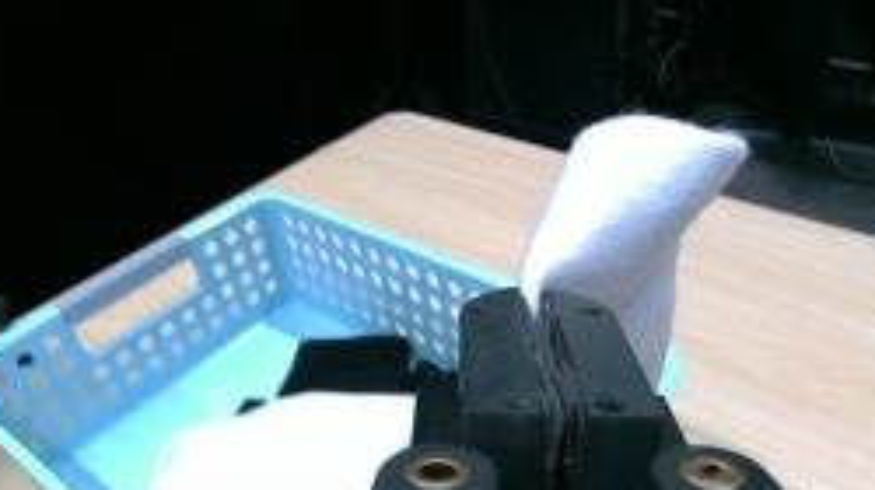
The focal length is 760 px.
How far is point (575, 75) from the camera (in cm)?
160.8
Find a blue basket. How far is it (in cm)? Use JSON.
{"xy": [271, 278], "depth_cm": 49.9}
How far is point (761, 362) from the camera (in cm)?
44.1
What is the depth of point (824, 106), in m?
2.00
